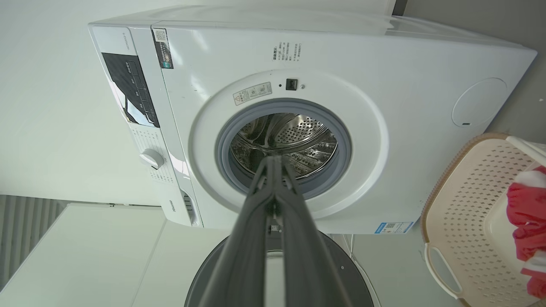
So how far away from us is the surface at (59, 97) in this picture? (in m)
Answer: 1.142 m.
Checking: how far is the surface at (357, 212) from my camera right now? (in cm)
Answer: 65.4 cm.
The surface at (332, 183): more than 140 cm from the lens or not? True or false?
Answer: False.
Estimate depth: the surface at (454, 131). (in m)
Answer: 0.470 m.
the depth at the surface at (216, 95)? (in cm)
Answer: 42.4 cm.
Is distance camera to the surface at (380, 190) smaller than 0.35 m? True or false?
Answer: False.
